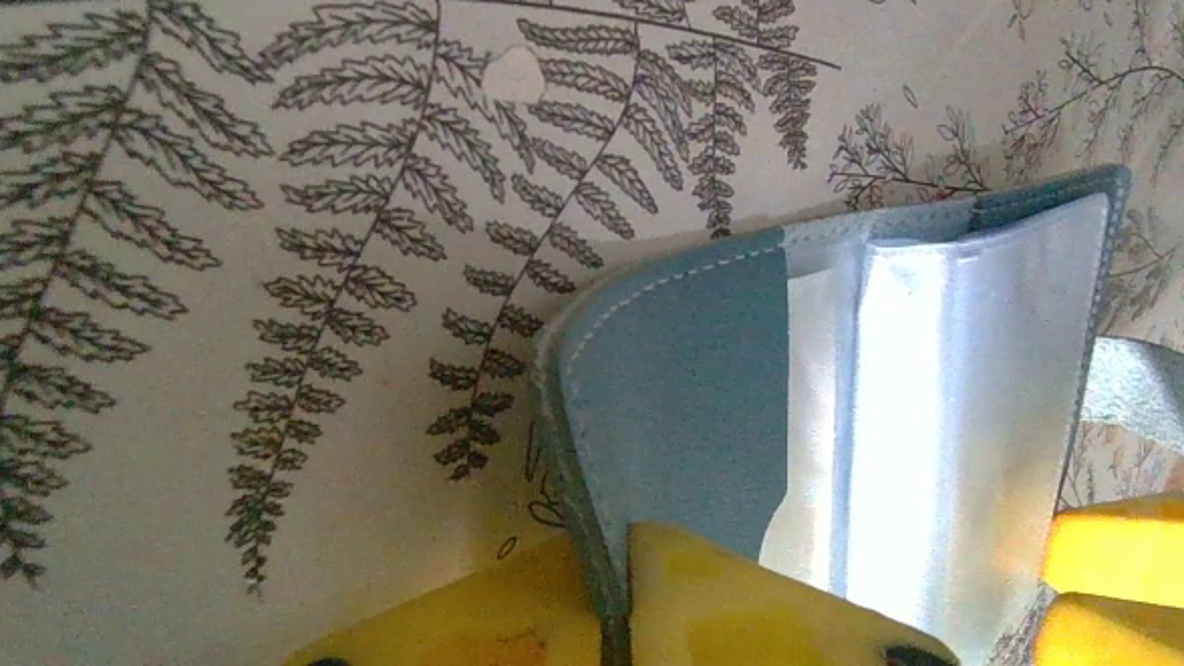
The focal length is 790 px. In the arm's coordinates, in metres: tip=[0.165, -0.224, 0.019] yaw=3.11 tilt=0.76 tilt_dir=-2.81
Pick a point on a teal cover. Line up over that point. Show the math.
Teal cover: pixel (687, 383)
Where the gripper would land: (580, 546)
Error right in the image ≈ 0.012 m
Error up in the image ≈ 0.020 m
Image right, in the arm's axes = (cos(yaw), sin(yaw)) = (cos(3.11), sin(3.11)) = (-1.000, 0.032)
Image up, in the arm's axes = (-sin(yaw), cos(yaw)) = (-0.032, -1.000)
Move = error right × image right + error up × image up = 0.012 × (-1.000, 0.032) + 0.020 × (-0.032, -1.000) = (-0.013, -0.020) m
Goal = tip + move = (0.165, -0.224) + (-0.013, -0.020) = (0.152, -0.244) m
Distance to move = √((-0.013)² + (-0.020)²) = 0.024 m
Already lined up (within 0.02 m)? 0.024 ≥ 0.02, so no
